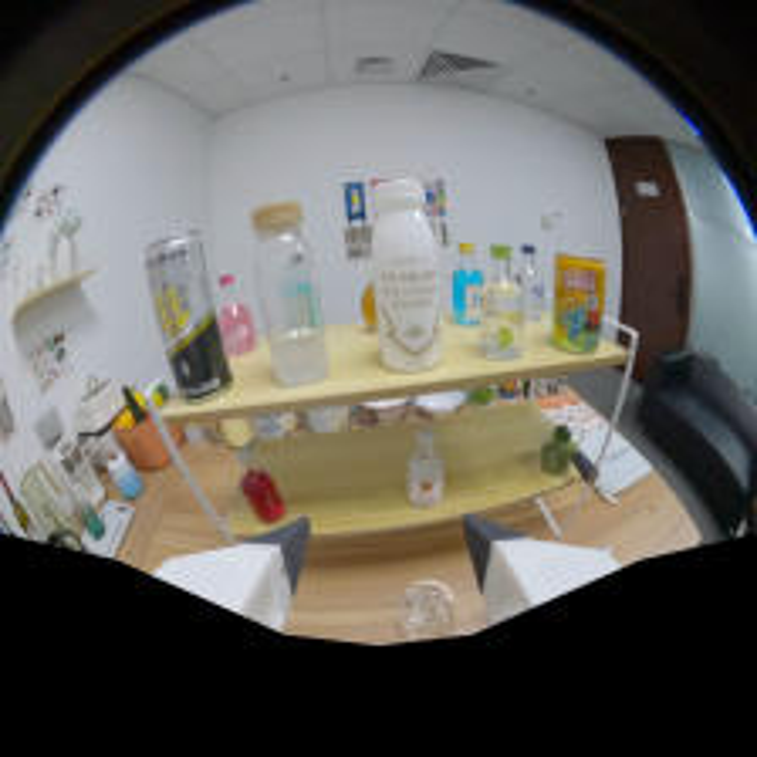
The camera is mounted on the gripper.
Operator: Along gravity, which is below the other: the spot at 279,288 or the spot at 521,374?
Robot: It's the spot at 521,374.
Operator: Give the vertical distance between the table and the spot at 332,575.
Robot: It's 0 millimetres up.
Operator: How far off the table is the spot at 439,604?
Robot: It's 30 millimetres up.
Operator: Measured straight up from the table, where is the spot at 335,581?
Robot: It's 0 millimetres up.
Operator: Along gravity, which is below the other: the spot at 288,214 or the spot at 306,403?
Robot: It's the spot at 306,403.
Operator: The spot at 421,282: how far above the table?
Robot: Its height is 402 millimetres.
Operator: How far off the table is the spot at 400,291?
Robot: It's 397 millimetres up.
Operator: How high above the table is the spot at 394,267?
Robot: It's 414 millimetres up.
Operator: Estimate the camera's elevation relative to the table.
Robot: The camera is at 433 millimetres.
